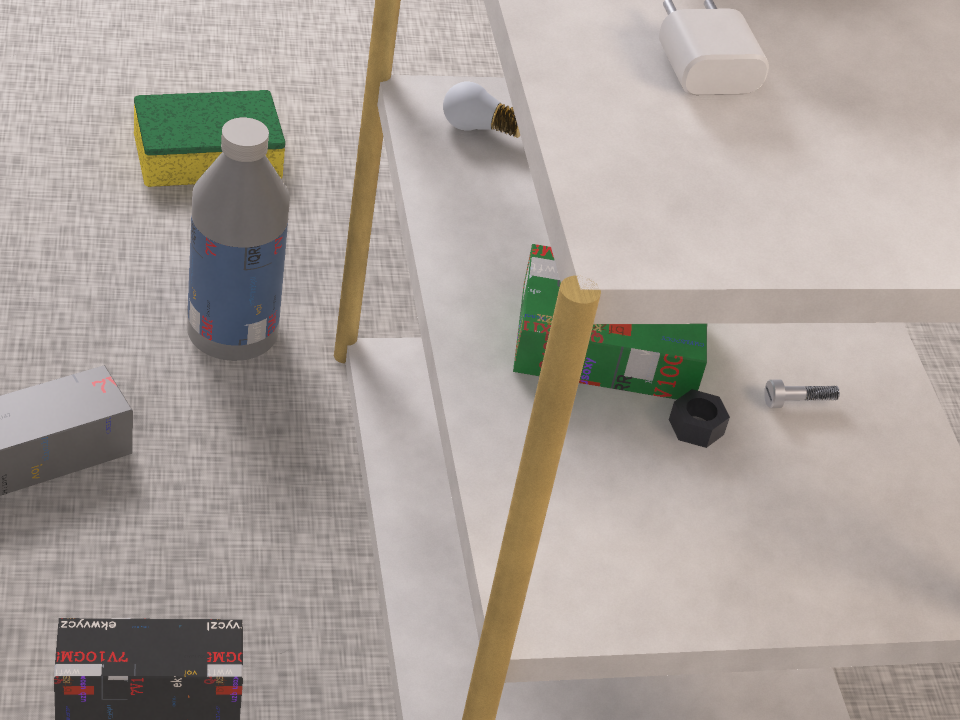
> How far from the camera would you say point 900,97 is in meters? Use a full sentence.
From where the picture was taken, point 900,97 is about 0.794 meters away.
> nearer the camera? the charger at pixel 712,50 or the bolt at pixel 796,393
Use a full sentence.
Of the charger at pixel 712,50 and the bolt at pixel 796,393, the shallower in depth is the charger.
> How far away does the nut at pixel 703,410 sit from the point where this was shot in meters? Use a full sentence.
Measured from the camera, the nut at pixel 703,410 is 0.957 meters away.
